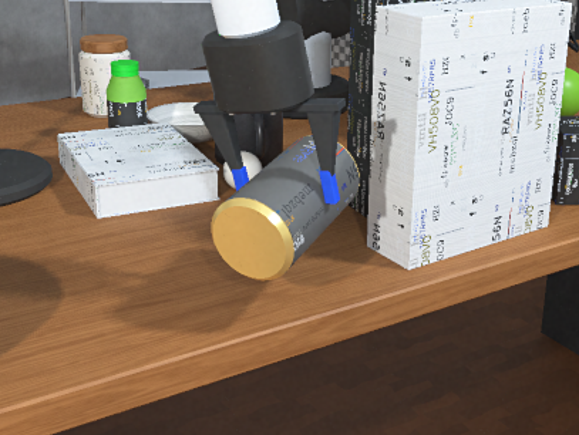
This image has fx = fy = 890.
Relative to the camera, point (441,142) sits at a depth of 727 millimetres.
The can located at (280,211) and point (353,213) sit about 260 millimetres from each other.
From the lens, the jar located at (98,68) is about 1142 millimetres away.
Subtracting the depth of the can located at (280,211) from that of point (353,213) gives 251 millimetres.
